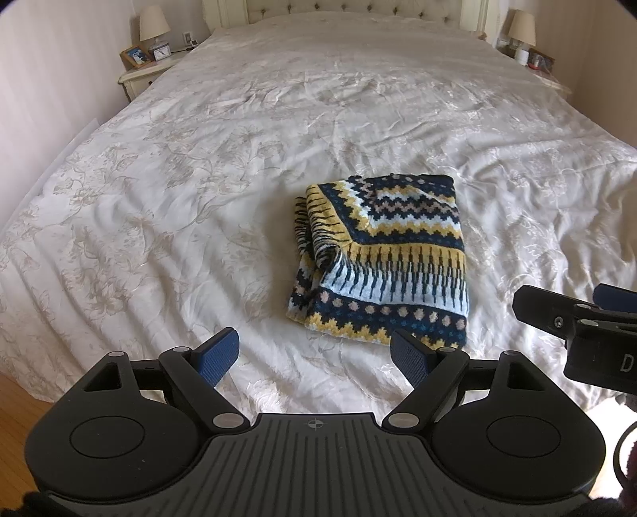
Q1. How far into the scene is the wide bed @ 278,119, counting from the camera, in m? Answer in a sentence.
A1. The range from the camera to the wide bed @ 278,119 is 0.524 m.

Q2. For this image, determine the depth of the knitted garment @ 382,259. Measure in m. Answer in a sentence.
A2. The depth of the knitted garment @ 382,259 is 0.330 m.

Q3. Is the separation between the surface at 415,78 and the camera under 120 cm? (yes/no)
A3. Yes

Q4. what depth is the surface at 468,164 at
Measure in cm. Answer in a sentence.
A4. The estimated depth of the surface at 468,164 from the camera is 45.1 cm.

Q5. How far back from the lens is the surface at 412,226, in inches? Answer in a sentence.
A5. The surface at 412,226 lies at roughly 14.0 in from the camera.

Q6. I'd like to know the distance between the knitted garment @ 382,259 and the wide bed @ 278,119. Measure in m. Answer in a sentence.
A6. From the knitted garment @ 382,259 to the wide bed @ 278,119 it is 0.369 m.

